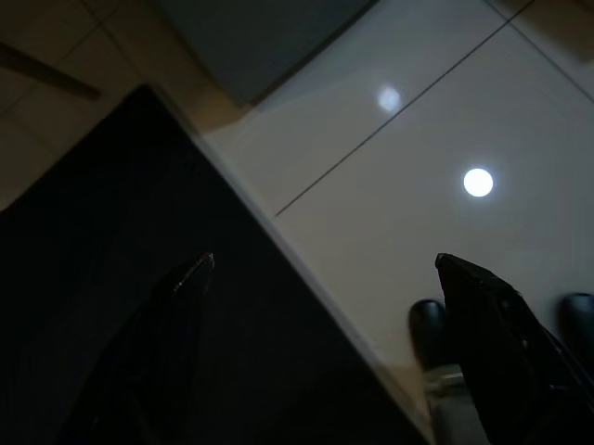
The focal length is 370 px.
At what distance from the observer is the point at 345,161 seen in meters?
0.678

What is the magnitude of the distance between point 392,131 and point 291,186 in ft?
0.678

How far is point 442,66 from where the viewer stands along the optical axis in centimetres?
65.6

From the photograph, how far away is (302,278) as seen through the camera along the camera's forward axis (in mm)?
647

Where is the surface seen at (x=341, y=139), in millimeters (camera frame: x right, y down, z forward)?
(81, -153, 682)

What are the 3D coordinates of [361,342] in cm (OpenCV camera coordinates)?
(10.7, 20.0, 62.0)

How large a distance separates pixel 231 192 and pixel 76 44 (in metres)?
0.520

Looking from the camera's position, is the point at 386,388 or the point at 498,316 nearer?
the point at 498,316

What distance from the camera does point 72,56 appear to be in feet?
2.689

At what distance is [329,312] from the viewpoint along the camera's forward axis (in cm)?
63.0

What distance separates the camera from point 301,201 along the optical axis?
688 mm

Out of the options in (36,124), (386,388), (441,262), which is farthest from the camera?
(36,124)

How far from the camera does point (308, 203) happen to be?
686 millimetres

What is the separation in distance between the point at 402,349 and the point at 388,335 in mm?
32

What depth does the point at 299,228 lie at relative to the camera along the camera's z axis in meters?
0.677

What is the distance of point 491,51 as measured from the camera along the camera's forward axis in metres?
0.640

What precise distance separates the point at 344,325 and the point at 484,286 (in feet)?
1.875

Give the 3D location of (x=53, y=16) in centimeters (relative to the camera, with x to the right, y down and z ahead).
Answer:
(-54.7, -46.5, 82.5)

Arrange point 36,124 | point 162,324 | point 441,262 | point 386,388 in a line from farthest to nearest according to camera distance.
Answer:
point 36,124 → point 386,388 → point 441,262 → point 162,324

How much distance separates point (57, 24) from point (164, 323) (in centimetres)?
101.8

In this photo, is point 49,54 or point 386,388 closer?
point 386,388

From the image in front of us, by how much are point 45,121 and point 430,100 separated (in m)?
0.814
